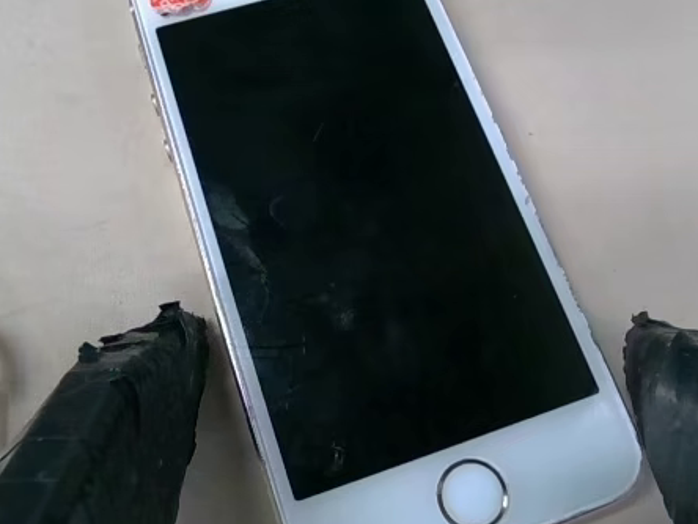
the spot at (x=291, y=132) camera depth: 10.9cm
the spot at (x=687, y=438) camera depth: 7.6cm
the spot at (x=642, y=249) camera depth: 10.9cm
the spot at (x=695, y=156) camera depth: 11.6cm
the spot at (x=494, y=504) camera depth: 8.9cm
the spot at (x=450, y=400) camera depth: 9.3cm
